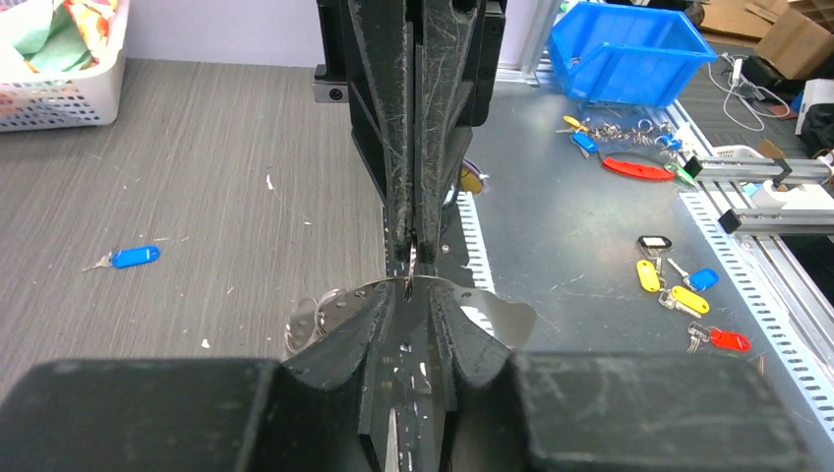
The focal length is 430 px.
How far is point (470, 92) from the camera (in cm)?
17.0
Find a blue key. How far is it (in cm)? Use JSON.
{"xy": [129, 258], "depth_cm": 48.0}
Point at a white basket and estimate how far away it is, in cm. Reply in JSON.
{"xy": [65, 98], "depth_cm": 53.4}
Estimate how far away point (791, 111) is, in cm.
248.4
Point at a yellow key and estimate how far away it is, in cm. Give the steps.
Location: (685, 295)
Edges: (672, 289), (708, 309)
Span in pixels = √((708 - 672)² + (309 - 289)²) = 41 px
Actual span ≈ 5.0 cm
Distance from the camera = focal length × actual span / span in pixels = 430 × 5.0 / 41 = 52.4 cm
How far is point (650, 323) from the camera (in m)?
0.511
